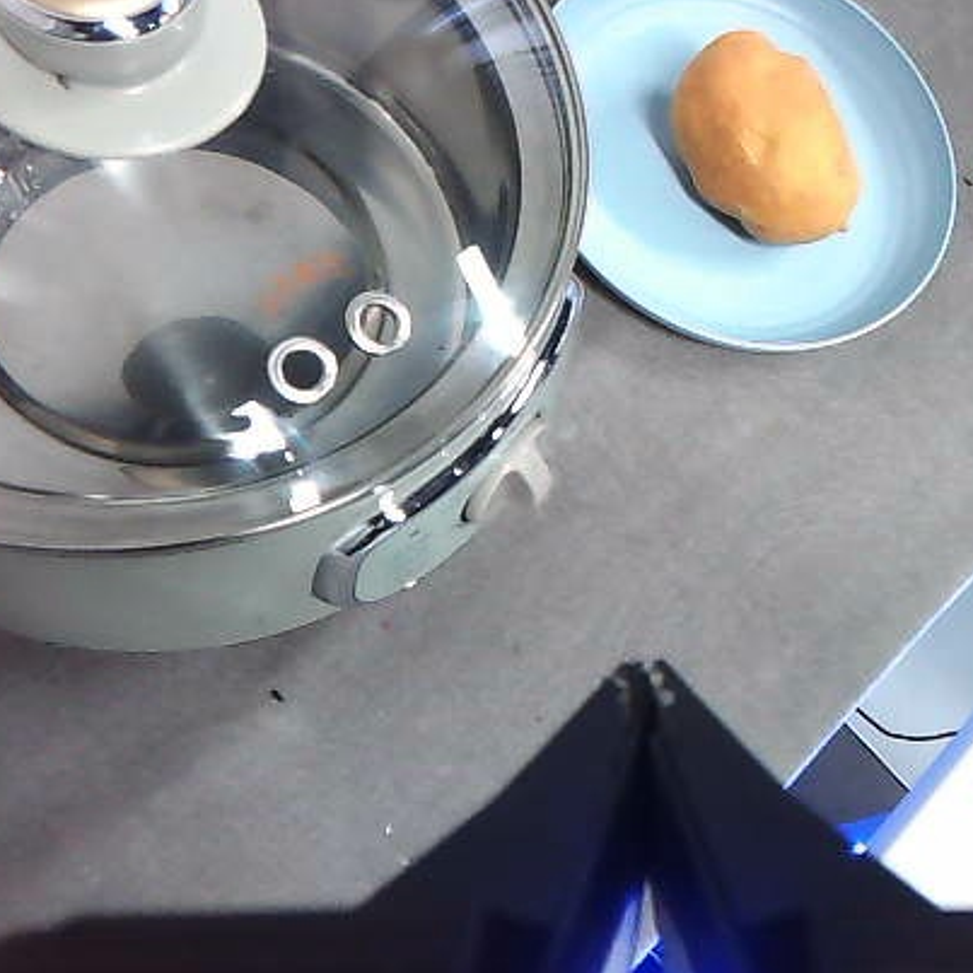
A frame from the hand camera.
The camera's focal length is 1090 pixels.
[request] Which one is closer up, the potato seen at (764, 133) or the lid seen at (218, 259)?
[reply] lid
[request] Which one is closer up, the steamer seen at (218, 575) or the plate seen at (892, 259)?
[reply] steamer
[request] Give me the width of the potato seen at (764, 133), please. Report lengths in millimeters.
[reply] 69
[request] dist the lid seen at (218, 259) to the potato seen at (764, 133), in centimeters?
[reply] 21.9
